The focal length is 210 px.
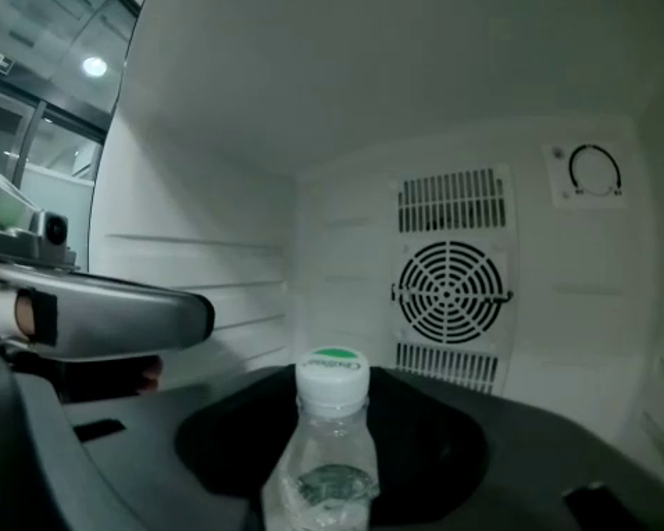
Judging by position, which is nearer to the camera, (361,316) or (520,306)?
(520,306)

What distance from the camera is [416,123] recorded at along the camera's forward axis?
151mm

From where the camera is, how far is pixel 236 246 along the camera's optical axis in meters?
0.201

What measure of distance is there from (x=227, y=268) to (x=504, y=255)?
0.791ft

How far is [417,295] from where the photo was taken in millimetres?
166

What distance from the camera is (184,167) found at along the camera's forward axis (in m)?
0.154

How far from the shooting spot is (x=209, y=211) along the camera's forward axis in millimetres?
176

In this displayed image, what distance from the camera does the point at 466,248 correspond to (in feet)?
0.477

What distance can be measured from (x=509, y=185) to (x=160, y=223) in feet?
0.918

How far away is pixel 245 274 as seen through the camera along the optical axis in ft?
0.686

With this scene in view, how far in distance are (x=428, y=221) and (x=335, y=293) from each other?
0.393 feet

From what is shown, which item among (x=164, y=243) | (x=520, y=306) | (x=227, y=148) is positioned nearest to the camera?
(x=520, y=306)

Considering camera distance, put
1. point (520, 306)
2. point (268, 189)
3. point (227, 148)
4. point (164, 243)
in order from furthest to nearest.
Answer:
point (268, 189) → point (227, 148) → point (164, 243) → point (520, 306)

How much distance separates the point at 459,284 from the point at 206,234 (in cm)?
22.0

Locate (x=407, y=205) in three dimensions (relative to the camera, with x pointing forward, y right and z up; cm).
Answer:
(17.7, 6.8, 5.5)

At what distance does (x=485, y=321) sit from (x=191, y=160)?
0.929 ft

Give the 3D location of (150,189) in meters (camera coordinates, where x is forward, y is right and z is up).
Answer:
(0.134, -0.148, 0.061)

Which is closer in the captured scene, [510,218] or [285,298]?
[510,218]

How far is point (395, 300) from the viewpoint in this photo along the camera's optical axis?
18.2 cm

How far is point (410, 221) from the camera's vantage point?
0.579 ft

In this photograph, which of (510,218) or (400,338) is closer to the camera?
(510,218)

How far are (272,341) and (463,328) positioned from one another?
20.2 centimetres

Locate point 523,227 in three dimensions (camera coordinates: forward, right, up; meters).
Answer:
(0.121, 0.142, 0.028)
